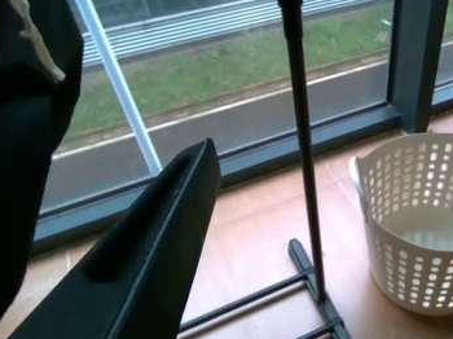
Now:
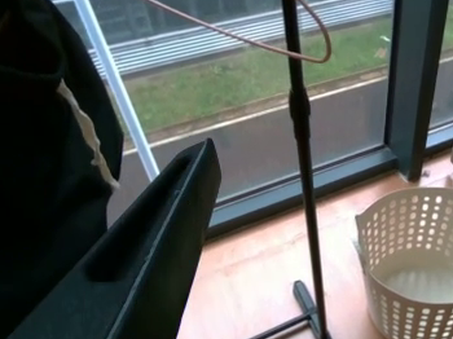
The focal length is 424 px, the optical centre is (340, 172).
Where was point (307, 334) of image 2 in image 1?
[303, 295]
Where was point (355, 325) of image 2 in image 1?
[356, 285]
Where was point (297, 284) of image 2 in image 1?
[292, 242]
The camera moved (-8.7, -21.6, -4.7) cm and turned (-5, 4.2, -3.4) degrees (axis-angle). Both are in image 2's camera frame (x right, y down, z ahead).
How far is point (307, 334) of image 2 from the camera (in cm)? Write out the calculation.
In image 1: (303, 295)
Lens distortion: small
Without the rotation = (303, 295) rotated by (5, -4.2, 3.4) degrees = (266, 253)
Parallax in y = 253 - 334 = -81 px
Pixels from centre = 253 - 172 = 81 px
Depth = (focal length * move down - pixels from centre * move ahead) / parallax = (424 * (-21.6) - 81 * (-4.7)) / (-81) = (-9158.4 - (-380.7)) / (-81) = -8777.7 / (-81) = 108.4 cm
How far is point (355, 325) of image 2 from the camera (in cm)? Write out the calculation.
In image 1: (356, 285)
Lens distortion: small
Without the rotation = (356, 285) rotated by (5, -4.2, 3.4) degrees = (319, 246)
Parallax in y = 246 - 325 = -79 px
Pixels from centre = 246 - 172 = 74 px
Depth = (focal length * move down - pixels from centre * move ahead) / parallax = (424 * (-21.6) - 74 * (-4.7)) / (-79) = (-9158.4 - (-347.8)) / (-79) = -8810.6 / (-79) = 111.5 cm
